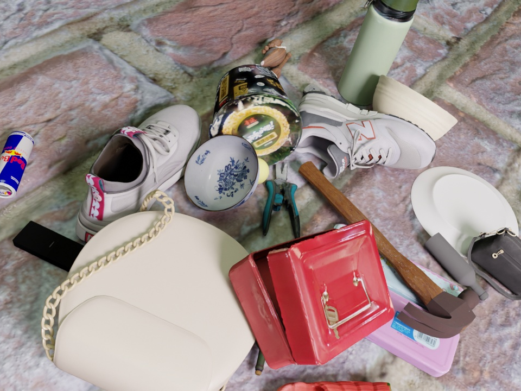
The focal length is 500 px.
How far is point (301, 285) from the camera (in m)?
0.505
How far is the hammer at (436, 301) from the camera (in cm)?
69.8
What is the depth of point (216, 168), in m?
0.682
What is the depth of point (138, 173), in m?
0.614
